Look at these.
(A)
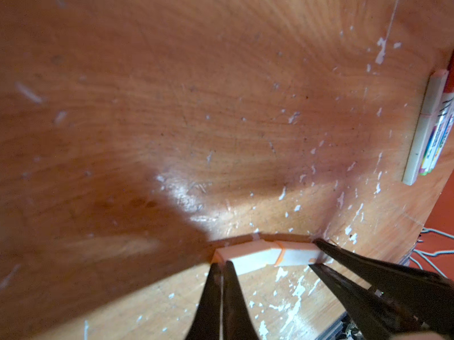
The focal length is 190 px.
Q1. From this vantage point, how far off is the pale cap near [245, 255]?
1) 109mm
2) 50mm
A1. 1)

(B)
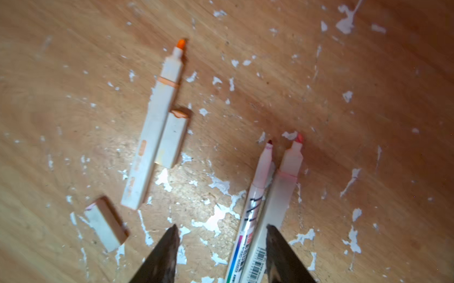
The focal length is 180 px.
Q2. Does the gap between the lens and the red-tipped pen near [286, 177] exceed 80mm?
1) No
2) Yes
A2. 2)

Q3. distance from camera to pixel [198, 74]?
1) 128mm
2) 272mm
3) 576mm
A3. 1)

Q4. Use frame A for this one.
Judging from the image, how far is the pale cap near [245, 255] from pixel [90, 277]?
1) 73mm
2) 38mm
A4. 1)

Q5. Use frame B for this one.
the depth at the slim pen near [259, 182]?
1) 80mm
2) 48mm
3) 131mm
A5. 3)

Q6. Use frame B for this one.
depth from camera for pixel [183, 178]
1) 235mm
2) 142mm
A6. 2)

